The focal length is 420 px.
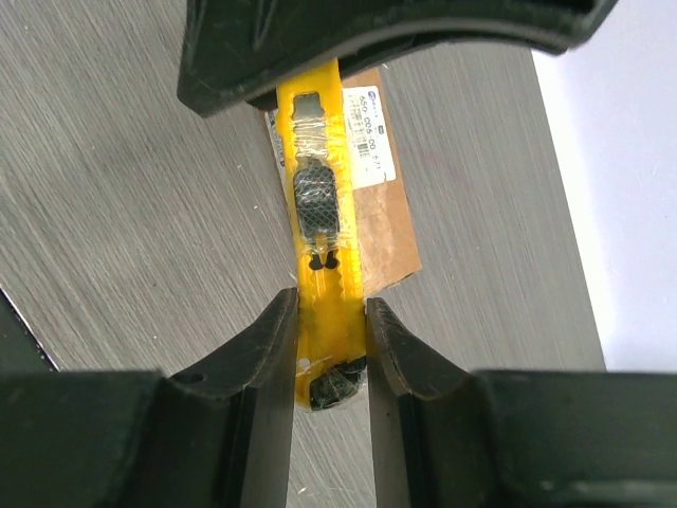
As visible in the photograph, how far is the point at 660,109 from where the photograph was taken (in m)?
0.568

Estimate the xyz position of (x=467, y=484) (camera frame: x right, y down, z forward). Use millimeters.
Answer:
(13, 24, 42)

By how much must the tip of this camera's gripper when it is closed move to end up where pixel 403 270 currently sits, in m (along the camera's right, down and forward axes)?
(0.055, -0.004, 0.192)

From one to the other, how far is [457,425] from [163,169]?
0.977 ft

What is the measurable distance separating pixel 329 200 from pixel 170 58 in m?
0.234

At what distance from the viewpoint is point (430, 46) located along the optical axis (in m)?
0.143

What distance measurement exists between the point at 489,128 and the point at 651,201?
0.301 metres

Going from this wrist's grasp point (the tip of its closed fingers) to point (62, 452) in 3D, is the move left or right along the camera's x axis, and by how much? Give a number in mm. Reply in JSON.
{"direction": "left", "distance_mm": 17}

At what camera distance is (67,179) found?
0.852 feet

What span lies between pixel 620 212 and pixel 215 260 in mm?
654

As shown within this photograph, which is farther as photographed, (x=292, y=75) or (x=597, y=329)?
(x=597, y=329)

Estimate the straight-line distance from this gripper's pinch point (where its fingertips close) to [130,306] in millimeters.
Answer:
194

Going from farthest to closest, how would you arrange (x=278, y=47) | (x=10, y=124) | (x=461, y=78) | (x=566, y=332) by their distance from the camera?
(x=566, y=332) > (x=461, y=78) > (x=10, y=124) > (x=278, y=47)

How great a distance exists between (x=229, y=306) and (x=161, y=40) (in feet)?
0.659

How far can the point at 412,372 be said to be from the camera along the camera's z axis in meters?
0.078

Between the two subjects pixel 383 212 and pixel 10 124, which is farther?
pixel 383 212

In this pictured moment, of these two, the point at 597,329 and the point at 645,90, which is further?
the point at 597,329

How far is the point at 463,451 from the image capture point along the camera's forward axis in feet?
0.140

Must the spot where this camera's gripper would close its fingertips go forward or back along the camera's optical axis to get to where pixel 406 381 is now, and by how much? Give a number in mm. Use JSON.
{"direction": "back", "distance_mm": 79}

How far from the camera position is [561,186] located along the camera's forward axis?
675mm

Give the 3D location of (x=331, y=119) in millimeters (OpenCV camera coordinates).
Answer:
(-3, -46, 140)

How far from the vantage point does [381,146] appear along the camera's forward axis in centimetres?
33.0

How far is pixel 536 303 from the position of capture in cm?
62.3

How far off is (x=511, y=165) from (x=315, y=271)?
0.522 metres

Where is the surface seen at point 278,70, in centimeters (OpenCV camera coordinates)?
(-1.7, -5.1, 11.5)

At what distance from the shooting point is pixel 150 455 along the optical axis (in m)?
0.037

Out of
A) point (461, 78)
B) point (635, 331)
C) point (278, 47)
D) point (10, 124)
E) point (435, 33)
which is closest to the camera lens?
point (278, 47)
